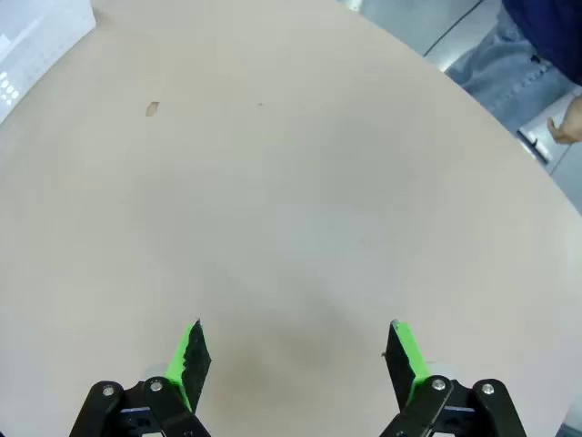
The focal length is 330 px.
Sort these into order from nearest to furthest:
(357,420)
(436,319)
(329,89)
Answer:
1. (357,420)
2. (436,319)
3. (329,89)

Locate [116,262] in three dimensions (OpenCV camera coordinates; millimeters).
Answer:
(-138, 26, 234)

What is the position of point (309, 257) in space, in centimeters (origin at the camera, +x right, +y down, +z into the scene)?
(1.3, 2.1, 25.7)

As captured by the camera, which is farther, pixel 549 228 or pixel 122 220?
pixel 549 228

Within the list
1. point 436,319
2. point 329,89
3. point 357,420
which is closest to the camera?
point 357,420

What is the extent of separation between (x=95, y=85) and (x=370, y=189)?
278 mm

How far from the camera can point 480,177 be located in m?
0.296

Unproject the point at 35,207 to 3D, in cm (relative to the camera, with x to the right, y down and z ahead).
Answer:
(-22.9, -2.0, 23.0)

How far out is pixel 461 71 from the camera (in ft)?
2.261

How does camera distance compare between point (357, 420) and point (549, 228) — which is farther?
point (549, 228)

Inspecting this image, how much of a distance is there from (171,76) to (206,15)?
87mm

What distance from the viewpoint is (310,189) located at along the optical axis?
0.267m

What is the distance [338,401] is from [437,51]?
1702 millimetres

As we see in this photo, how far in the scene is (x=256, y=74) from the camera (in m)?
0.281

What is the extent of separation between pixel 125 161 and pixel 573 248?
19.66 inches

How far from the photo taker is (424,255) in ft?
0.889

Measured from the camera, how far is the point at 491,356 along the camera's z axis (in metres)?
0.263

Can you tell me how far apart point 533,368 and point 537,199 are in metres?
0.190

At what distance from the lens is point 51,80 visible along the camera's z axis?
25.2 cm

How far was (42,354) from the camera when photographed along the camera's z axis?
0.208 meters

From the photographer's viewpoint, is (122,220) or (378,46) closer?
(122,220)

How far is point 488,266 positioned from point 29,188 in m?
0.438

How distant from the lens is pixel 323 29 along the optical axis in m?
0.302
